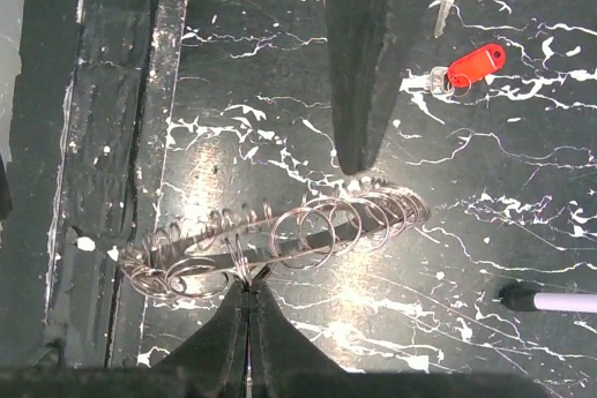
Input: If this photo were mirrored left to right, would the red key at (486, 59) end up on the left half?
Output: yes
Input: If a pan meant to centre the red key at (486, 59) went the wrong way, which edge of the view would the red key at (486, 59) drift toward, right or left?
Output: right
